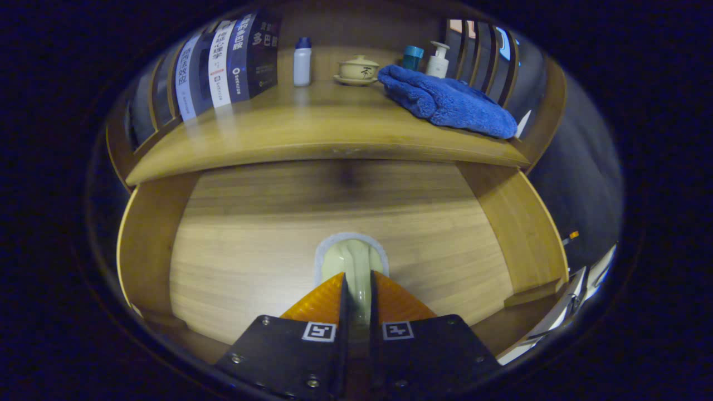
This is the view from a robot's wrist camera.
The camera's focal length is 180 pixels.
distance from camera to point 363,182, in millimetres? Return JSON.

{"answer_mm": 269}

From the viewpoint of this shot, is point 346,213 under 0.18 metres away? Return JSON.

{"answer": false}

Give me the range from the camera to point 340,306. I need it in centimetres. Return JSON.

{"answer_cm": 9.2}

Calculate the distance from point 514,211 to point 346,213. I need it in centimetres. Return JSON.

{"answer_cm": 24.1}

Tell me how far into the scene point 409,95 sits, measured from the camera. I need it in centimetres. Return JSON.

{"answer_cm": 16.2}

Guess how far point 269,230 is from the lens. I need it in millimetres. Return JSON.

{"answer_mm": 201}

